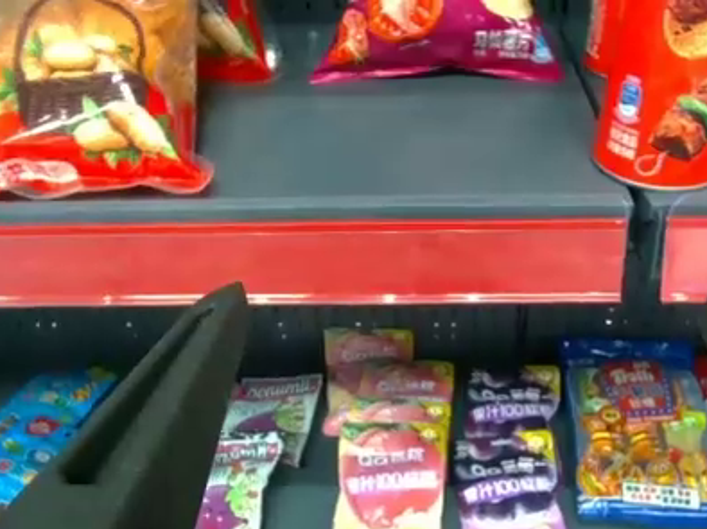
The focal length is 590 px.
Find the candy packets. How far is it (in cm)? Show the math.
Location: (488, 476)
Opposite edges: (452, 475), (556, 468)
Size in pixels = sqrt((556 - 452)**2 + (475 - 468)**2) = 104 px
Actual size ~ 11.1 cm
Depth = focal length * actual size / size in pixels = 590 * 11.1 / 104 = 63.0 cm
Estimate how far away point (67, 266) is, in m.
0.280
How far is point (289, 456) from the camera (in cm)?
65.2
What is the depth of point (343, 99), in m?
0.371
